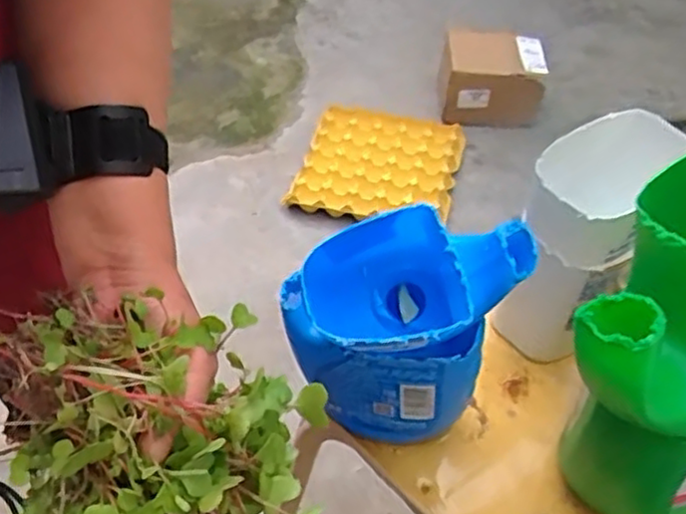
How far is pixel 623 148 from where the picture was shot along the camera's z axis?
485mm

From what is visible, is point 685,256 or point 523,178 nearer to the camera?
point 685,256

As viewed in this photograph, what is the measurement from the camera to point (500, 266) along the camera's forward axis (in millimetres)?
418

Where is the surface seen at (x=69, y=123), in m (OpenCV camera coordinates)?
(-0.139, -0.068, 0.345)

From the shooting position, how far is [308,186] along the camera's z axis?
4.421 feet

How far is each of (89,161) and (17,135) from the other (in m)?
0.036

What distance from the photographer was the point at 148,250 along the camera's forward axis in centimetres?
34.8

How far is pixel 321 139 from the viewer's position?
4.723ft

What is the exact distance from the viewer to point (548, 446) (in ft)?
1.721

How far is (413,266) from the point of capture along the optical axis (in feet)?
1.534

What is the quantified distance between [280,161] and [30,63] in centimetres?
110.0

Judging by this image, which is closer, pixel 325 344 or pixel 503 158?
pixel 325 344

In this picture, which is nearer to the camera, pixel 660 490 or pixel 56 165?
pixel 56 165

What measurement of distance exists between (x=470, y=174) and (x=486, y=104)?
0.559ft

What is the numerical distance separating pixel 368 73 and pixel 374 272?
48.48 inches

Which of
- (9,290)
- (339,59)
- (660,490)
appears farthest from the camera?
(339,59)

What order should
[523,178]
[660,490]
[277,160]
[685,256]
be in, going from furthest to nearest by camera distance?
[277,160] > [523,178] > [660,490] > [685,256]

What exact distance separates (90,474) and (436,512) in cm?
27.0

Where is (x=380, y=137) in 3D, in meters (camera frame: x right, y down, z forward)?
(0.070, -0.239, 1.448)

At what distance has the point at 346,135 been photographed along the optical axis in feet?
4.747

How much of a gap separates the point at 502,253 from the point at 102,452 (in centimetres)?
24.4

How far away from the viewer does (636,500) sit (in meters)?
0.450

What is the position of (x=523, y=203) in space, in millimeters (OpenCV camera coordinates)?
(314, -92, 1295)
